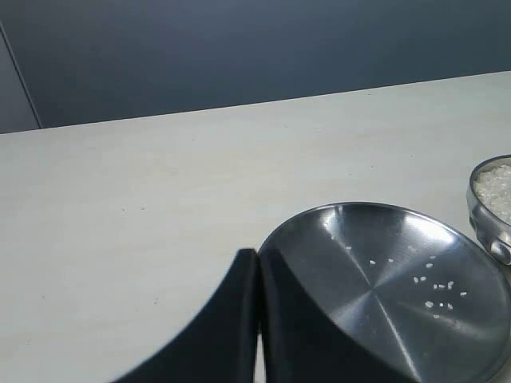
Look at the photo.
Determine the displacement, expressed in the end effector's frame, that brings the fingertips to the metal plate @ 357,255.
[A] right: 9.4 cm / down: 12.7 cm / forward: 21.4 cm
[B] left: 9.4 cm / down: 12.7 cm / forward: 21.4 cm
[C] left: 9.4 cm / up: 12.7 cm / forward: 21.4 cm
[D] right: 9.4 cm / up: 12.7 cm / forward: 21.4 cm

[A] right: 9.4 cm / down: 12.7 cm / forward: 21.4 cm

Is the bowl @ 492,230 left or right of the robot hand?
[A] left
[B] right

[B] right

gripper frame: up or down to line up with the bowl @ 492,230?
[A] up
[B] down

[B] down

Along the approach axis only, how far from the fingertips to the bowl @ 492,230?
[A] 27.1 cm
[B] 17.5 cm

[B] 17.5 cm

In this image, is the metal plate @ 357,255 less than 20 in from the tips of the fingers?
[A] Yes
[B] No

[A] Yes

